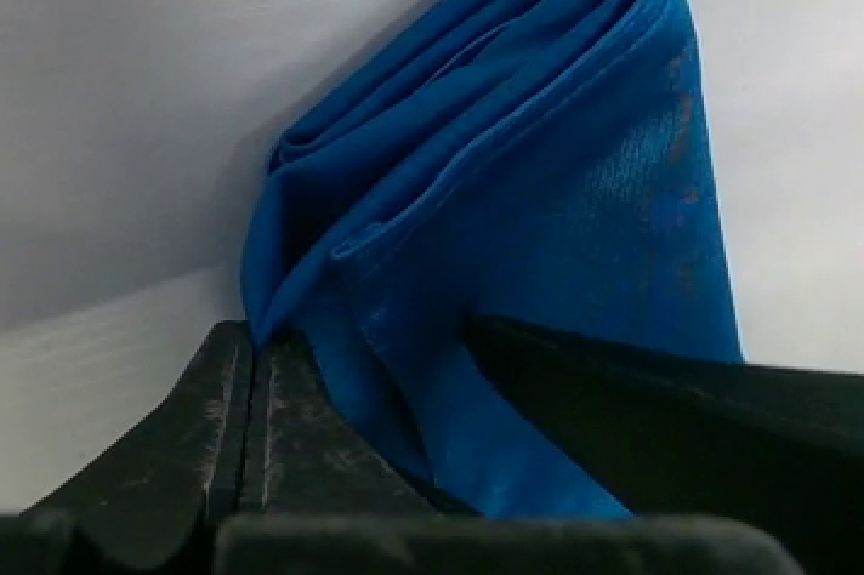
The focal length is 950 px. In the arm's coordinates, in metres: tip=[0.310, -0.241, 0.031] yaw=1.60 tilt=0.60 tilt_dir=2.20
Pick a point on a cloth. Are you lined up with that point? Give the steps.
Cloth: pixel (510, 166)
Going straight down, the gripper lands at: (203, 276)
Gap right in the image: about 0.049 m
Gap up in the image: about 0.019 m
Image right, in the arm's axes = (cos(yaw), sin(yaw)) = (cos(1.60), sin(1.60)) = (-0.029, 1.000)
Image up, in the arm's axes = (-sin(yaw), cos(yaw)) = (-1.000, -0.029)
Move = gap right * image right + gap up * image up = 0.049 * (-0.029, 1.000) + 0.019 * (-1.000, -0.029) = (-0.020, 0.048) m
Goal = tip + move = (0.310, -0.241) + (-0.020, 0.048) = (0.290, -0.193) m
Length of the move = sqrt((-0.020)^2 + 0.048^2) = 0.052 m
Lined up (within 0.02 m)? 0.052 >= 0.02, so no
